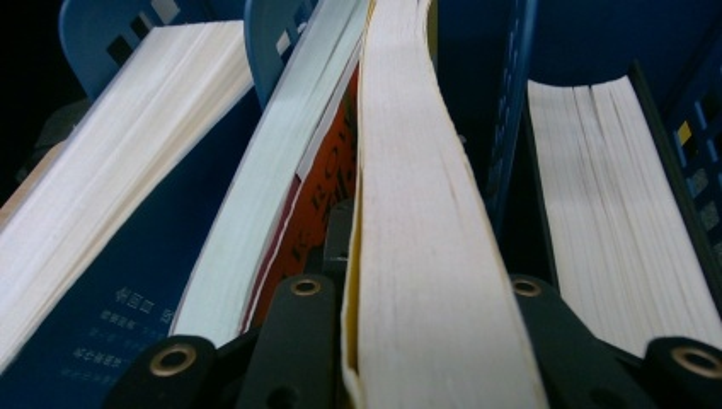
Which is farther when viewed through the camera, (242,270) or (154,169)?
(154,169)

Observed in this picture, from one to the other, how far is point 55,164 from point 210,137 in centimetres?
5.8

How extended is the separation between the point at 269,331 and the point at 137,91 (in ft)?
0.43

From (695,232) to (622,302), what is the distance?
0.03 meters

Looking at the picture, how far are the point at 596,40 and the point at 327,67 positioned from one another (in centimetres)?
12.7

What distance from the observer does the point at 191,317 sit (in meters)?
0.09

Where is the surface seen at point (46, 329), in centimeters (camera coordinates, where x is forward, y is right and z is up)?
(9.9, -8.5, -3.4)

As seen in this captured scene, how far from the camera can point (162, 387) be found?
0.183ft

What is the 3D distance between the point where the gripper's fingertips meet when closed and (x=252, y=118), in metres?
0.07

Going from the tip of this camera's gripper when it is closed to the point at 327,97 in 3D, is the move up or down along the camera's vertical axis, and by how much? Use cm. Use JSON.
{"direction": "up", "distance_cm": 4.3}

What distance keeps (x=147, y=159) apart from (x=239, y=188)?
0.132 ft

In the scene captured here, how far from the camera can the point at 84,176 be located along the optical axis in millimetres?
126

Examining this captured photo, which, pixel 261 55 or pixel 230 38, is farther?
pixel 230 38

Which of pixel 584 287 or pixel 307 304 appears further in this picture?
pixel 584 287

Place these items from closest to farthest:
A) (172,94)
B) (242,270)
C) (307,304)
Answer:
1. (307,304)
2. (242,270)
3. (172,94)

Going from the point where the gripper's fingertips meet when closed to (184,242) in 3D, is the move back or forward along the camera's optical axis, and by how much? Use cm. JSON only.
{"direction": "forward", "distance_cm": 2.7}

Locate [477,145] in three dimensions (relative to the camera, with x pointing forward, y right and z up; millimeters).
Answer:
(243, 77, 38)

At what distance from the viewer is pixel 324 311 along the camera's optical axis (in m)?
0.07

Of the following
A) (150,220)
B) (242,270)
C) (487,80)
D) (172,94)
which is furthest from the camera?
(487,80)

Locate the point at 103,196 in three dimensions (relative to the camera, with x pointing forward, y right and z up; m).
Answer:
(0.119, -0.083, 0.002)

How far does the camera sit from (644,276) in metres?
0.11

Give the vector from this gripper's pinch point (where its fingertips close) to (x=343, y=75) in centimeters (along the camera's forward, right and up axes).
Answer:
(1.0, -1.4, 4.9)

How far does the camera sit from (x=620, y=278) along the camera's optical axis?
0.354 ft

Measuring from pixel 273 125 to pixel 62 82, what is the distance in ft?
5.84

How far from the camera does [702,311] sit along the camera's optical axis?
3.89 inches

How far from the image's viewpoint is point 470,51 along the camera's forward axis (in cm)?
19.1

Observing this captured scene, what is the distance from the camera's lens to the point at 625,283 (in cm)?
10.7
